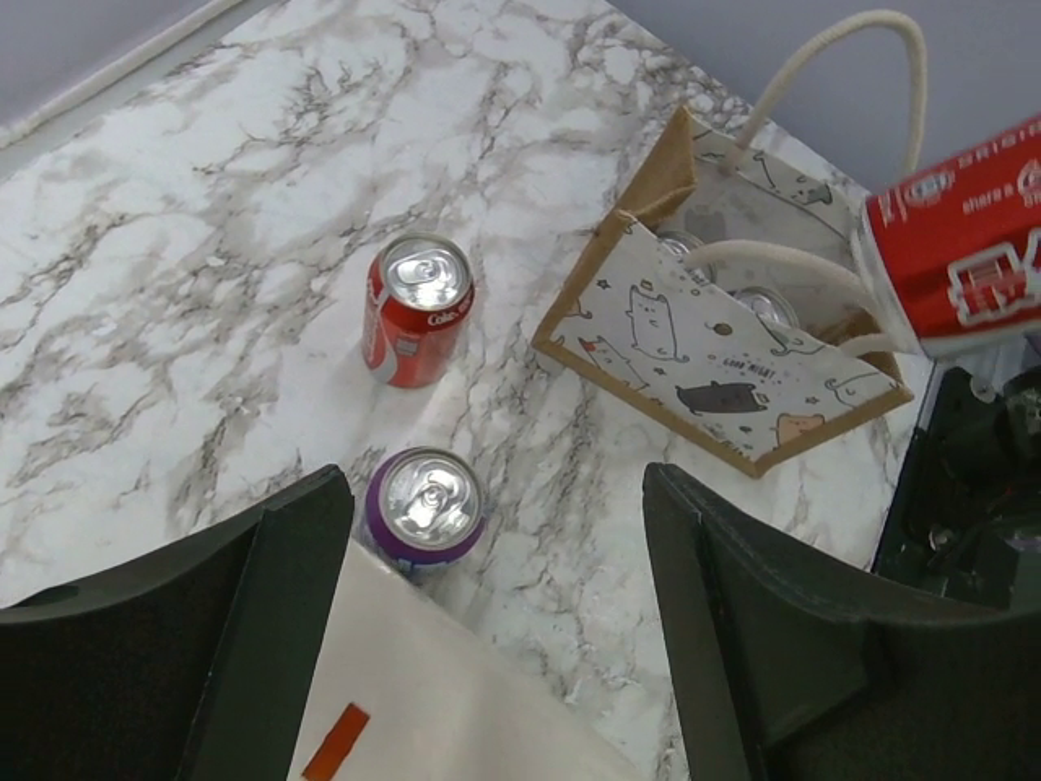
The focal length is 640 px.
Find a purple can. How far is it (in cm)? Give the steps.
Position in the image: (425, 497)
Edges: (362, 523), (482, 493)
Size in the image = sqrt((482 - 362)^2 + (523 - 493)^2) = 124 px
Real size: about 6.4 cm
Distance from the camera = focal length * real size / size in the image = 640 * 6.4 / 124 = 33.0 cm
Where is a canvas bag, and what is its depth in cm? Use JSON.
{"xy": [757, 391], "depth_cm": 44.0}
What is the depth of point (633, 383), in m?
0.502
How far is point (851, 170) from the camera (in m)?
0.724
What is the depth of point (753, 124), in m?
0.418
